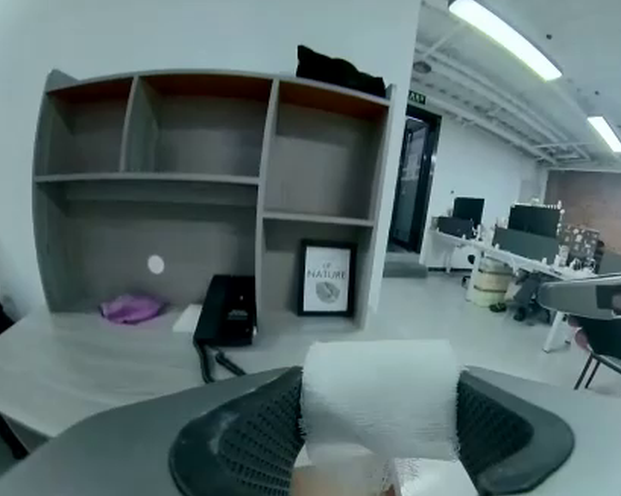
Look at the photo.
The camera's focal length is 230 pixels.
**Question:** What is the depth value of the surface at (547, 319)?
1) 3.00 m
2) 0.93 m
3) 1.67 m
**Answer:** 3)

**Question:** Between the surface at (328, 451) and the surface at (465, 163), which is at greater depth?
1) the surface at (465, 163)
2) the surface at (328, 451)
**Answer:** 1)

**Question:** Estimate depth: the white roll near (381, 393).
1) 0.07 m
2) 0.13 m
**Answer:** 1)

